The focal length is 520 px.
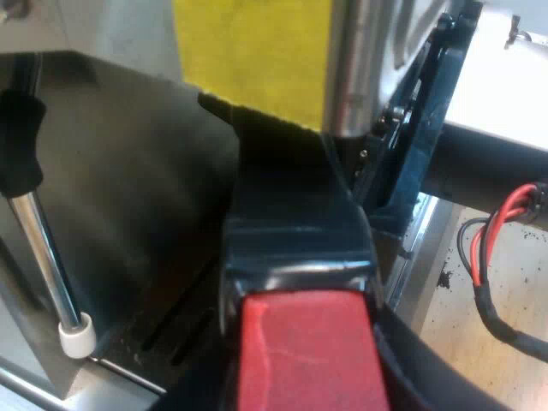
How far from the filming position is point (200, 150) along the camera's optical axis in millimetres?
270

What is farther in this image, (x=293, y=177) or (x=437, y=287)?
(x=437, y=287)

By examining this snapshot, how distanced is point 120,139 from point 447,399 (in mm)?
166

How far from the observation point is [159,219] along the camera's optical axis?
254mm

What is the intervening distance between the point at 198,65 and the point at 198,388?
0.167ft

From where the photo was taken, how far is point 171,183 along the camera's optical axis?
0.832 feet

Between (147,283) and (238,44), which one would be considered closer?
(238,44)

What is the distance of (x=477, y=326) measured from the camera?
0.324m

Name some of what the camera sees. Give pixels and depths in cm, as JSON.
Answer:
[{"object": "espresso machine", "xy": [364, 68], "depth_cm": 7.4}, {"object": "handle", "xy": [295, 231], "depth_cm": 8.9}]

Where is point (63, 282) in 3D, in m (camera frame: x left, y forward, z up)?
(0.078, 0.188, -0.023)

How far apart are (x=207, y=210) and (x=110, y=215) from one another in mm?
91

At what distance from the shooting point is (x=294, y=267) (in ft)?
0.277

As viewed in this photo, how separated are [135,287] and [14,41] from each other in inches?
6.67

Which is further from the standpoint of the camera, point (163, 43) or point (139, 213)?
point (139, 213)

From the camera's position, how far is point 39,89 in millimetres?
158

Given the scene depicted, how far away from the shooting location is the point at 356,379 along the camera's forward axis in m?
0.076

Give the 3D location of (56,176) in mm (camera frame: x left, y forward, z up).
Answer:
(76, 178, 14)

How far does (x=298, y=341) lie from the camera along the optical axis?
0.078 metres
